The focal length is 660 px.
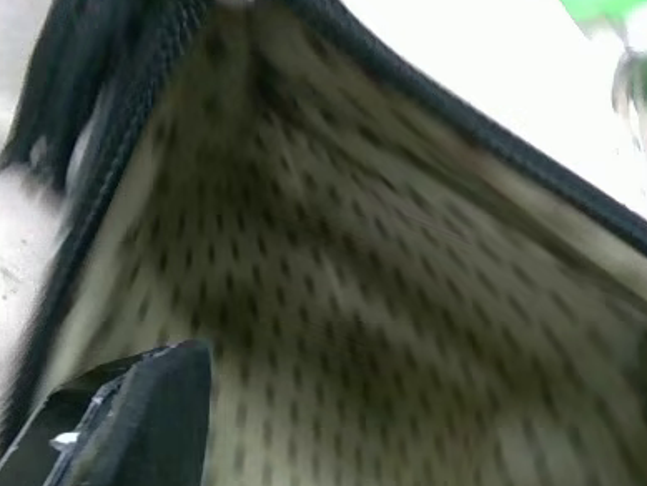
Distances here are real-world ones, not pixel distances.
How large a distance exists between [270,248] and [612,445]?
0.088 meters

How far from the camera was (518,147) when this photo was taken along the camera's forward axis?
8.7cm

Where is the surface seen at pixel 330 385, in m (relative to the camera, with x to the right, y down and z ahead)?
(0.002, 0.036, 0.163)

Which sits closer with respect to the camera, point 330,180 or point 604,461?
point 604,461

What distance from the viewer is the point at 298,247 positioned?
16.1cm

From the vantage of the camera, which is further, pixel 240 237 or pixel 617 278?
pixel 240 237

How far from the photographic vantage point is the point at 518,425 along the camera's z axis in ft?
0.425

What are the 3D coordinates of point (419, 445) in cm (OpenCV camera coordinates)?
(2.3, 4.9, 15.5)

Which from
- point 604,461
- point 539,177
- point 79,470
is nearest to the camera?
point 79,470

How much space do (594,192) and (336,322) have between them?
89 mm

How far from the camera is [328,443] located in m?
0.156

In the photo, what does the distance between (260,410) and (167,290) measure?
0.118 ft

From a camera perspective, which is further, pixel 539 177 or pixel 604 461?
pixel 604 461

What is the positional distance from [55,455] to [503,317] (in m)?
0.087

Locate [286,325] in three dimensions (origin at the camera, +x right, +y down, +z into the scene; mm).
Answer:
(-9, 20, 162)

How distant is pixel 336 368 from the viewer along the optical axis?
0.165 metres

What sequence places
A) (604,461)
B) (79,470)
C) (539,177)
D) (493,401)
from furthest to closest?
(493,401) → (604,461) → (539,177) → (79,470)

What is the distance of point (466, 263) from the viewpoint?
0.430ft

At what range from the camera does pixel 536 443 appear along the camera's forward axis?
12.4 cm

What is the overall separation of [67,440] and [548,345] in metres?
0.082

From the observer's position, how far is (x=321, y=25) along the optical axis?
0.281 ft

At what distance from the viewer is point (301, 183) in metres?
0.152

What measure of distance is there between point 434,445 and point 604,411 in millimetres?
55
